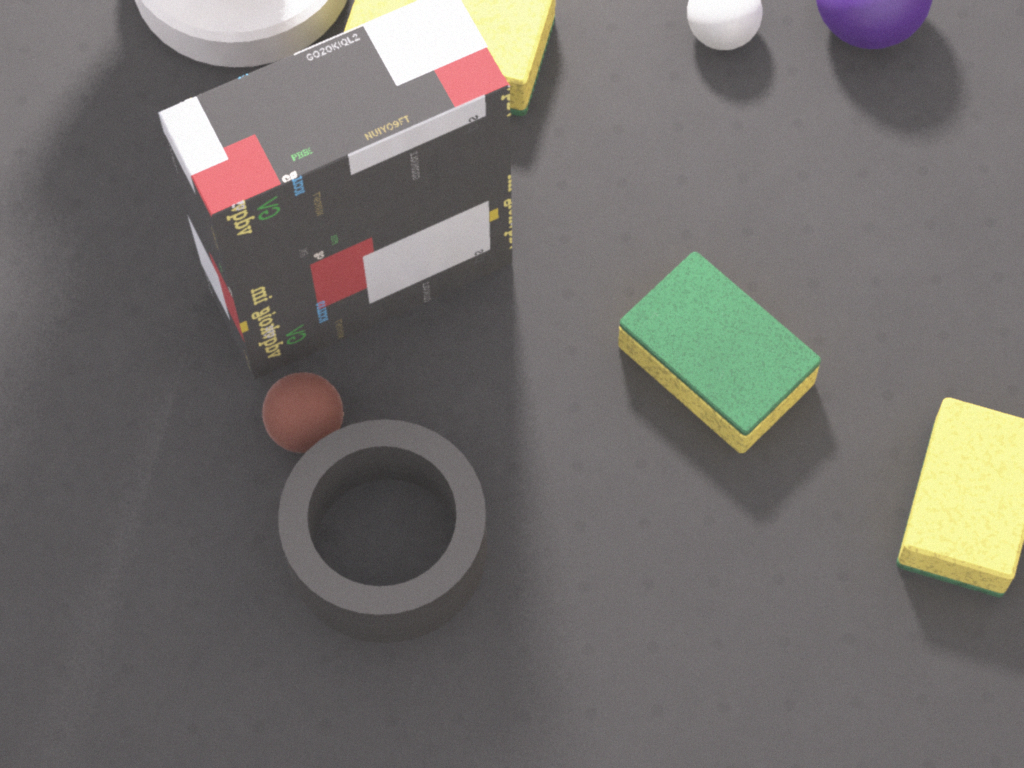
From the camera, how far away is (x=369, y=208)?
1.189 meters

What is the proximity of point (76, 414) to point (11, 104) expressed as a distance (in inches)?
7.84

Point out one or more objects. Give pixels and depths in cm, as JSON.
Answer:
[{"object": "ball", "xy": [301, 411], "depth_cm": 124.6}, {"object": "box", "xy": [348, 180], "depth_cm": 115.4}]

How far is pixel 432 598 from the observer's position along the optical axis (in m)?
1.198

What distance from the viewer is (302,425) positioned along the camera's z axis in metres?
1.247

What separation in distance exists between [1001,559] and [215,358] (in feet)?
1.420

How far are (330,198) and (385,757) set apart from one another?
286 mm

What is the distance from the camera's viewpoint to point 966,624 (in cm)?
124.1

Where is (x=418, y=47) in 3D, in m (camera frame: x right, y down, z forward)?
(-0.045, -0.163, 1.156)

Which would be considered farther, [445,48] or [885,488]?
[885,488]

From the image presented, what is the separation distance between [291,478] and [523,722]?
172 millimetres

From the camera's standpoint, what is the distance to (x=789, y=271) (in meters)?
1.323

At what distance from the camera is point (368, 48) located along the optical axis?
115.6cm

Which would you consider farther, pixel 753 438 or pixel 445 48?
pixel 753 438

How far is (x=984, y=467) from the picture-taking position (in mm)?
1241

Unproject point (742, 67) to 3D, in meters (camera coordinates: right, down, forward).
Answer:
(0.133, -0.182, 1.374)

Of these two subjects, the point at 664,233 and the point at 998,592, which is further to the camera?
the point at 664,233

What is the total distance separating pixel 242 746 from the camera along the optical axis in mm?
1218
